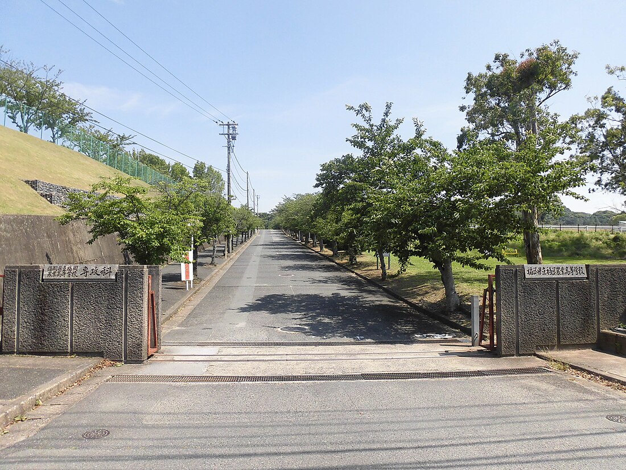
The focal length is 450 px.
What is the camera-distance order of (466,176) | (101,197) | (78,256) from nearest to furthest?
(466,176), (101,197), (78,256)

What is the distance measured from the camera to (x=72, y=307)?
22.5 ft

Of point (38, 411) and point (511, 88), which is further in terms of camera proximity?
point (511, 88)

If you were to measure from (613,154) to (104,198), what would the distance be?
2272 centimetres

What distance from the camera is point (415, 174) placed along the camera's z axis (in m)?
12.7

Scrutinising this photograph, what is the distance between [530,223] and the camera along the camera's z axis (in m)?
10.6

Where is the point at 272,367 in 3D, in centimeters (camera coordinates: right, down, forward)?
(-63, 205, 694)

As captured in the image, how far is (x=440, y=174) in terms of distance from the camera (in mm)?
10852

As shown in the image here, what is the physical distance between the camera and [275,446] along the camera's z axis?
409cm

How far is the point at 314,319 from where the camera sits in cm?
1173

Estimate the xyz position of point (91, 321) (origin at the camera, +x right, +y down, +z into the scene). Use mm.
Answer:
(-3394, 1319, 6871)

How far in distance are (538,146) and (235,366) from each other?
9.73 meters

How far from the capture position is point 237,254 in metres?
41.4

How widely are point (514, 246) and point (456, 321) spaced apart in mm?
31418

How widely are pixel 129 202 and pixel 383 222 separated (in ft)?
23.7

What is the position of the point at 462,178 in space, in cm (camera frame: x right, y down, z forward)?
(356, -134, 1066)

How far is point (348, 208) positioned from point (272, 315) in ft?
24.9

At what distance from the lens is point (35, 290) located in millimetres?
6902

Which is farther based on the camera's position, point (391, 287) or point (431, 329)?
point (391, 287)

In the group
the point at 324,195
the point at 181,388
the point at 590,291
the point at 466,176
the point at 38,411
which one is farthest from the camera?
the point at 324,195

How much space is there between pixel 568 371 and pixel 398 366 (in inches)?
97.9

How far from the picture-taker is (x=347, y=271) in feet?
87.6

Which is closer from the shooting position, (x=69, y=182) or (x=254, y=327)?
(x=254, y=327)
